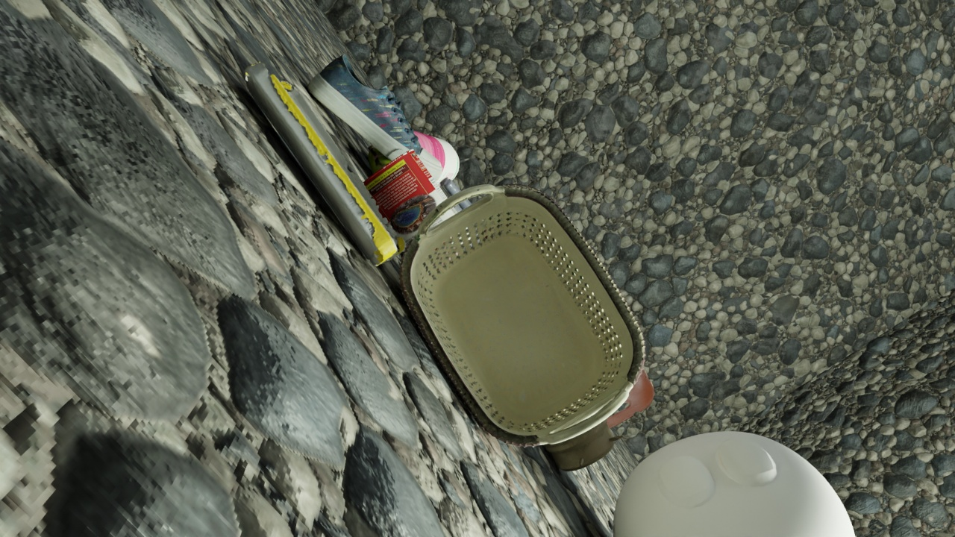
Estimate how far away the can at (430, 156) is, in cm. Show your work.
Edge pixels: (392, 151), (455, 178)
Real span across the view ≈ 11.8 cm
Span in the image = √((455 - 392)² + (178 - 151)²) = 69 px
Focal length ≈ 680 px
Distance from the camera = focal length · real span / span in the image = 680 · 11.8 / 69 = 116.3 cm
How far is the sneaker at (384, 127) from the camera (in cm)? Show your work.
Edge pixels: (319, 73), (443, 177)
Real span across the view ≈ 24.3 cm
Span in the image = √((443 - 319)² + (177 - 73)²) = 162 px
Distance from the camera = focal length · real span / span in the image = 680 · 24.3 / 162 = 102.0 cm
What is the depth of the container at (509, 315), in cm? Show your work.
Edge pixels: (448, 197), (589, 431)
Real span across the view ≈ 27.8 cm
Span in the image = √((589 - 448)² + (431 - 197)²) = 273 px
Distance from the camera = focal length · real span / span in the image = 680 · 27.8 / 273 = 69.2 cm
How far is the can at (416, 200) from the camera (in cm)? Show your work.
Edge pixels: (369, 151), (433, 210)
Real span across the view ≈ 10.8 cm
Span in the image = √((433 - 369)² + (210 - 151)²) = 87 px
Distance from the camera = focal length · real span / span in the image = 680 · 10.8 / 87 = 84.4 cm
